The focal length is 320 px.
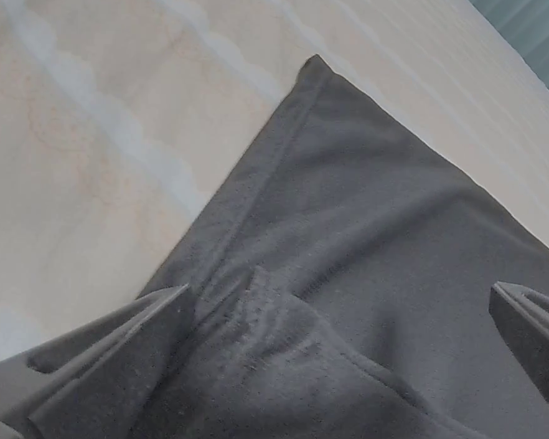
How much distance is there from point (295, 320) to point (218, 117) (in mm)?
93

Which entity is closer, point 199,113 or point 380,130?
point 199,113

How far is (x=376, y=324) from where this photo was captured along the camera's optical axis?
12.6cm

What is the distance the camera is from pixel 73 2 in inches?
4.87

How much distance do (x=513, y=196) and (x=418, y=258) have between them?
20.1 cm

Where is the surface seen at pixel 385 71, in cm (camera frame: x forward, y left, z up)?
(24.0, -9.2, 12.2)

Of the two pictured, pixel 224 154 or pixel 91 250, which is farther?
pixel 224 154

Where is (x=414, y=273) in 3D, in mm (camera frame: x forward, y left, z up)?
(147, -65, -28)

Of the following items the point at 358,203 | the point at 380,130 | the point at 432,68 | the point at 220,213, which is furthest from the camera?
the point at 432,68

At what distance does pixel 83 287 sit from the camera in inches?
3.87

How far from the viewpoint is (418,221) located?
161mm

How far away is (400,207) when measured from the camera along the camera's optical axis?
0.160 m

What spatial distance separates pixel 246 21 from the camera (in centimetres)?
18.0

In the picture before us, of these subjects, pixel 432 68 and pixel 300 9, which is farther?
pixel 432 68

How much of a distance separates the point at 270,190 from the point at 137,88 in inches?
2.87

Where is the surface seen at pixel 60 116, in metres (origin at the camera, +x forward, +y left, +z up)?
(0.110, 0.082, 0.034)

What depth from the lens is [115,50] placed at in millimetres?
129

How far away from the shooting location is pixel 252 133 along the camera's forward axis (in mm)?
151

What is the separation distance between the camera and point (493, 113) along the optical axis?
346 mm

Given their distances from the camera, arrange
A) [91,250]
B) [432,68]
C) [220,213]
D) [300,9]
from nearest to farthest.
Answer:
1. [91,250]
2. [220,213]
3. [300,9]
4. [432,68]

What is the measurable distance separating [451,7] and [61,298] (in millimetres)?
831

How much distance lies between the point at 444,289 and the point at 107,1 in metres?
0.225

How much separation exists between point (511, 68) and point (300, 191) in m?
0.809
